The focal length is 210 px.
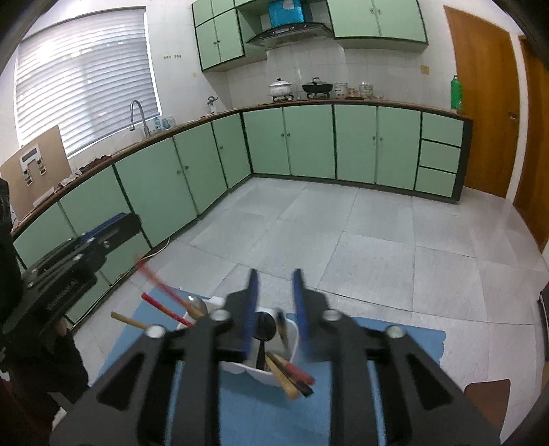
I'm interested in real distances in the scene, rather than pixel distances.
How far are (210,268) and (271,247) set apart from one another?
393 millimetres

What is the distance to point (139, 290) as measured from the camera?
1081mm

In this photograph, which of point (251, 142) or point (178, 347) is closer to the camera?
point (178, 347)

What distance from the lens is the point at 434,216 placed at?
125.3 cm

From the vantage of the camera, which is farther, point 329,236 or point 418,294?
point 329,236

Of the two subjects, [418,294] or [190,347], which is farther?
[418,294]

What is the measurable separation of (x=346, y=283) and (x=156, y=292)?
0.842 m

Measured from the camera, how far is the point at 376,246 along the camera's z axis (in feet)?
3.755

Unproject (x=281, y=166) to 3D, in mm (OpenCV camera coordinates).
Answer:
(63, -578, 2040)

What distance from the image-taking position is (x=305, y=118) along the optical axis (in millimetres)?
1625

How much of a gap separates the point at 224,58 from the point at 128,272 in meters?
2.178

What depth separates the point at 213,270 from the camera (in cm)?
117.8

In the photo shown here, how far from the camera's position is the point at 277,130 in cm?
182.8

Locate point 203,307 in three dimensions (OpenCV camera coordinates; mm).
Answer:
(-97, 111, 256)

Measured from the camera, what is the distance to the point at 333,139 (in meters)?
1.621

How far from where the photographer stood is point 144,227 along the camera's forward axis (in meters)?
1.258

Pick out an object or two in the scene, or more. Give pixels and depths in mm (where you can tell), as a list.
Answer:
- dark ladle-like utensil (266, 326): 226 mm
- blue mat (421, 341)

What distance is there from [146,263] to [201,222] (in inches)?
22.58
